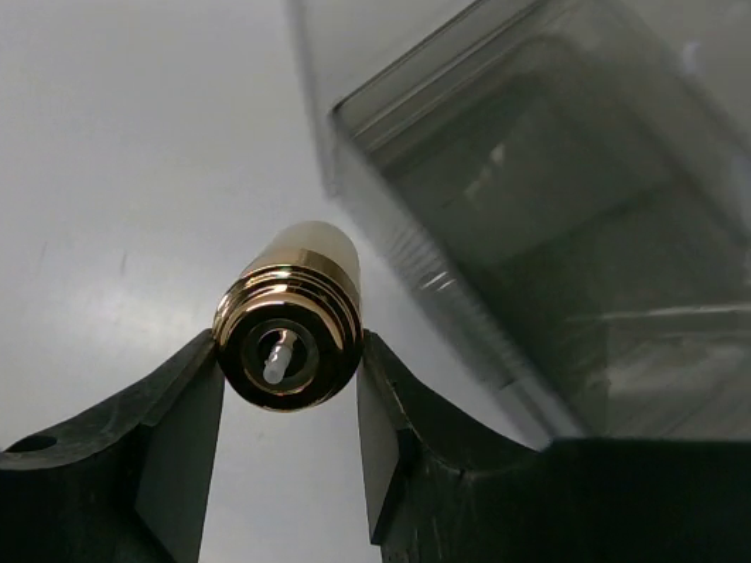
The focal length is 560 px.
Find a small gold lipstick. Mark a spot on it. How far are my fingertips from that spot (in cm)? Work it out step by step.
Where the fingertips would meet: pixel (289, 344), depth ~ 14.9 cm
Small gold lipstick: pixel (294, 265), depth ~ 14.1 cm
Ahead = object depth - fingertip depth = 14.1 - 14.9 = -0.8 cm
Right of the fingertips ~ 0.2 cm
Down from the fingertips ~ -2.1 cm
Total distance = sqrt(ahead**2 + right**2 + down**2) = sqrt((-0.8)**2 + 0.2**2 + (-2.1)**2) = 2.3 cm
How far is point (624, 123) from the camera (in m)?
0.394
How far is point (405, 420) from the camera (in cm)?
8.7
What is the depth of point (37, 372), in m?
0.404
